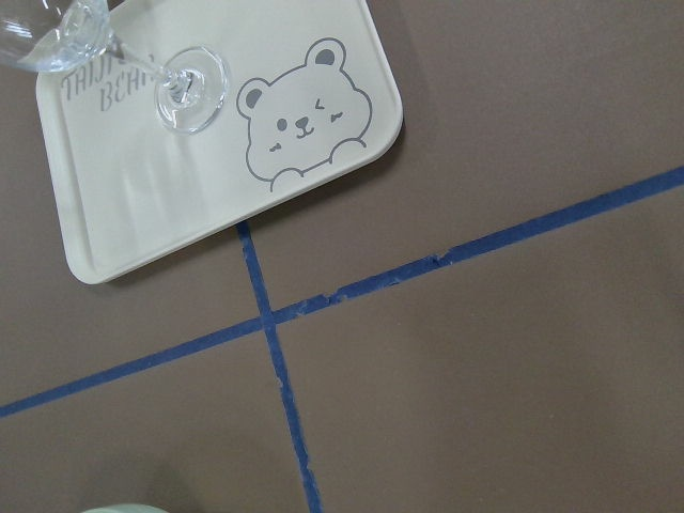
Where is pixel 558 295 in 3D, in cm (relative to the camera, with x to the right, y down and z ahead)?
(12.5, 2.4, 28.7)

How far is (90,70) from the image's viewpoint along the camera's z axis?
1.462 ft

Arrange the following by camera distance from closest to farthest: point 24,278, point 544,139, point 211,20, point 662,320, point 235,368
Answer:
point 662,320 → point 544,139 → point 235,368 → point 211,20 → point 24,278

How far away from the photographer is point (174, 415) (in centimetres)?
38.3

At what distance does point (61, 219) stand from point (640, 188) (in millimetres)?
440

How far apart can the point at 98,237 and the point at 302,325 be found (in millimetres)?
208

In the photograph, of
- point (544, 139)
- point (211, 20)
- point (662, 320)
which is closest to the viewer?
point (662, 320)

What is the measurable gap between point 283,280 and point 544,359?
0.179m

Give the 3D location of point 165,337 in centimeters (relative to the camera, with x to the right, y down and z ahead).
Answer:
(-14.2, 6.5, 39.3)

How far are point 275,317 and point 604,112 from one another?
248 mm

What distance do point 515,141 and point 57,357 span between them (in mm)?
415

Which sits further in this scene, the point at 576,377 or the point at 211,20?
the point at 211,20

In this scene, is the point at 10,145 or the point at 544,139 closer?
the point at 544,139

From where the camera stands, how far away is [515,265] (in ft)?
0.974

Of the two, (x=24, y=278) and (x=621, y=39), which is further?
(x=24, y=278)

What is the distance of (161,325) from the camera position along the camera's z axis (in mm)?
394

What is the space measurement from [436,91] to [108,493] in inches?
15.80

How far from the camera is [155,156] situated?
40.8 centimetres

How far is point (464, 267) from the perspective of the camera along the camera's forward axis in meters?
0.308

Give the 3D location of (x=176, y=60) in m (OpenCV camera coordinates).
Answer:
(-0.137, -0.160, 0.405)

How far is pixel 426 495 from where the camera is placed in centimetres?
30.6

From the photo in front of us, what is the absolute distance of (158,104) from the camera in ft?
1.345

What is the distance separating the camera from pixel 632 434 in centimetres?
26.8
